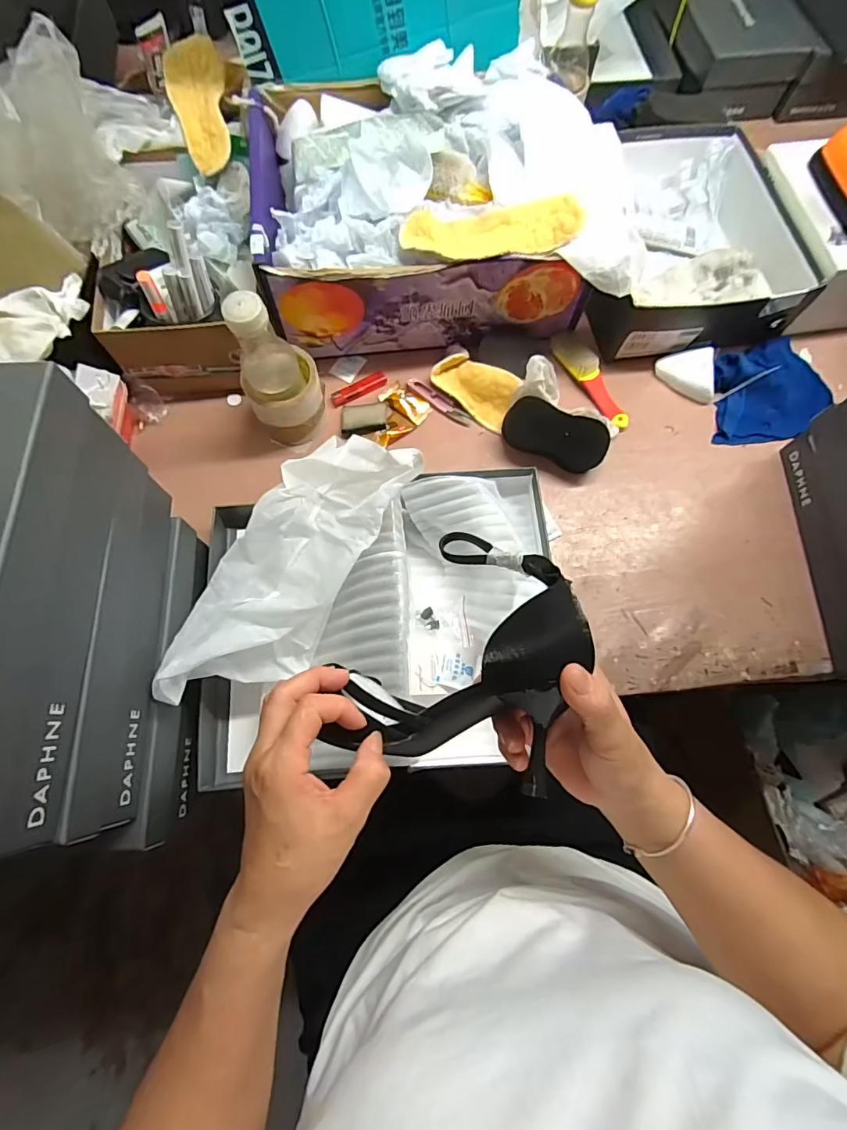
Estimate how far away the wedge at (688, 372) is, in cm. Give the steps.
Endpoints: (653, 373), (714, 373)
Real span ≈ 8.1 cm
Apparent span = 714 - 653 = 61 px
Focal length ≈ 490 px
Distance = focal length · real span / apparent span = 490 · 8.1 / 61 = 65.1 cm
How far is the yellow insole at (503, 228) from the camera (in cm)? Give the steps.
Endpoints: (398, 240), (585, 222)
Real span ≈ 21.0 cm
Apparent span = √((585 - 398)² + (240 - 222)²) = 188 px
Distance = focal length · real span / apparent span = 490 · 21.0 / 188 = 54.7 cm
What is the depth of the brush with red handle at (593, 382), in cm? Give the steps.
Endpoints: (554, 337), (628, 426)
Real span ≈ 15.5 cm
Apparent span = √((628 - 554)² + (426 - 337)²) = 116 px
Distance = focal length · real span / apparent span = 490 · 15.5 / 116 = 65.5 cm
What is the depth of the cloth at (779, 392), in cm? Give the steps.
Endpoints: (714, 392), (831, 392)
Real span ≈ 15.6 cm
Apparent span = 831 - 714 = 117 px
Distance = focal length · real span / apparent span = 490 · 15.6 / 117 = 65.3 cm
